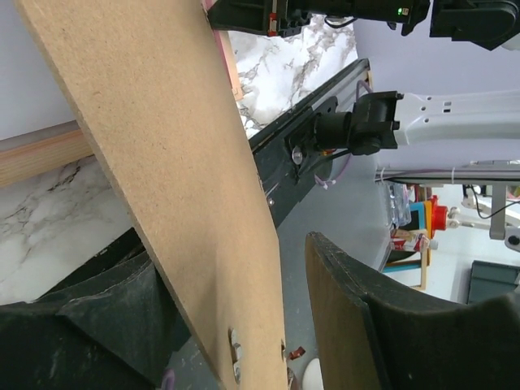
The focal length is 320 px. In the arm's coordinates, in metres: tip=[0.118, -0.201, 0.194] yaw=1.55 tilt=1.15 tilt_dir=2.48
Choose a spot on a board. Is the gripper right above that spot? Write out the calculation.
Board: pixel (165, 160)
Going straight down, the gripper lands at: (75, 214)
Offset right in the image ≈ -0.041 m, ignoring height (the point only appears right of the landing spot because of the viewpoint)
Offset up in the image ≈ 0.034 m
Image right, in the arm's axes = (cos(yaw), sin(yaw)) = (cos(1.55), sin(1.55)) = (0.021, 1.000)
Image up, in the arm's axes = (-sin(yaw), cos(yaw)) = (-1.000, 0.021)
Move = offset right · image right + offset up · image up = -0.041 · (0.021, 1.000) + 0.034 · (-1.000, 0.021) = (-0.035, -0.040) m
Goal = tip + move = (0.118, -0.201) + (-0.035, -0.040) = (0.083, -0.241) m
Length of the move = √((-0.035)² + (-0.040)²) = 0.053 m
Lined up (within 0.02 m)? 0.053 ≥ 0.02, so no
